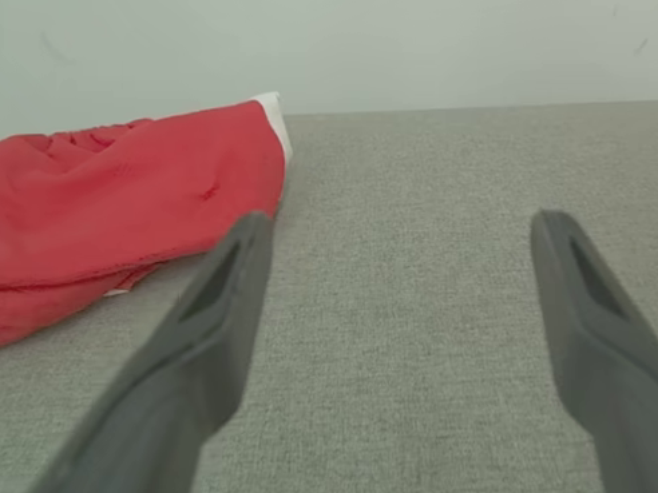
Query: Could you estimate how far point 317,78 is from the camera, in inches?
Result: 25.5in
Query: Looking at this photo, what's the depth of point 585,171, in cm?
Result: 36.6cm
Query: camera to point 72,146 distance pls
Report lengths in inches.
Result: 15.0in
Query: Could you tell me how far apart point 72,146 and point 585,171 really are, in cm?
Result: 29.7cm
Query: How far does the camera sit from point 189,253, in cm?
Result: 31.1cm
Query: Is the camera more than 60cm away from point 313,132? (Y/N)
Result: N
